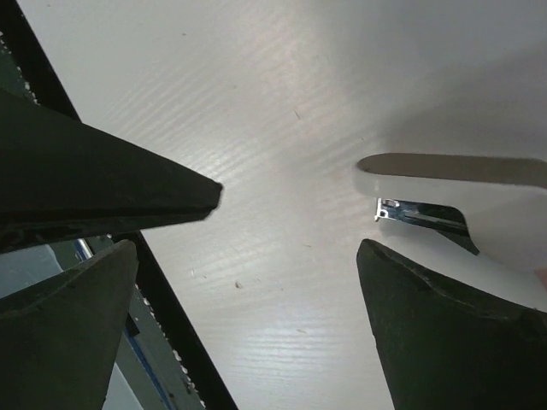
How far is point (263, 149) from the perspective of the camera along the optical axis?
0.17m

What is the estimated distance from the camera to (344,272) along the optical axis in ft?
0.58

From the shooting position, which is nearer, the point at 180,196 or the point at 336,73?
the point at 180,196

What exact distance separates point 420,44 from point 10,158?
123 mm

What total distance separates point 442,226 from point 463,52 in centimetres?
5.8

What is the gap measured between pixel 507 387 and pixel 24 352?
0.302ft

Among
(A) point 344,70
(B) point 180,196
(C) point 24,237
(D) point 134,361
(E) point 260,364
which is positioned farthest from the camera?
(D) point 134,361

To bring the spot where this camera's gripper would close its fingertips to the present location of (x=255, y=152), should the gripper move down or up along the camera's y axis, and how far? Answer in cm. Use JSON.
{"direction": "up", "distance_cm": 4.3}

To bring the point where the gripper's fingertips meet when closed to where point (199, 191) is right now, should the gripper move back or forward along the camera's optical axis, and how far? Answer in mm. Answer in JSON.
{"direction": "back", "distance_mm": 61}

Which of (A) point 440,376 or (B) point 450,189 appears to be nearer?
(A) point 440,376

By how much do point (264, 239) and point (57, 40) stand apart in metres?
0.19

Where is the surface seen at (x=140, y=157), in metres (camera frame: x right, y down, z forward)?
(-0.032, -0.011, 0.087)

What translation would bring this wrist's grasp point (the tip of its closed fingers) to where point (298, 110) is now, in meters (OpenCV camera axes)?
(0.022, -0.058, 0.009)

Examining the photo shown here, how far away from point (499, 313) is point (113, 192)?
0.275 feet

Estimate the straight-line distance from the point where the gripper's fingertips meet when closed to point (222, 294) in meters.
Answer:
0.10

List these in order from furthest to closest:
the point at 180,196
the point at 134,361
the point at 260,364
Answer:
the point at 134,361 > the point at 260,364 > the point at 180,196

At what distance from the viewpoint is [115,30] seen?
199 mm

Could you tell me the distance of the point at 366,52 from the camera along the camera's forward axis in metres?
0.14

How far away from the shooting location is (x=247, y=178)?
0.615 feet

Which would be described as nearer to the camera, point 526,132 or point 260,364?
point 526,132

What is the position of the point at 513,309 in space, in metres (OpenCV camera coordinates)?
(0.052, 0.023, 0.083)

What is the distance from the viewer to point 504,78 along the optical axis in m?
0.12

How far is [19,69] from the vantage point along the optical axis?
0.27 meters

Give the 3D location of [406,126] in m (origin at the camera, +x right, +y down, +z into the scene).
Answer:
(0.048, -0.029, 0.137)

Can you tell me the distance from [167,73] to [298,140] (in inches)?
3.25

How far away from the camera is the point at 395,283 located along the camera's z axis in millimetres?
114

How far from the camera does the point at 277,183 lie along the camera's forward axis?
17.9cm
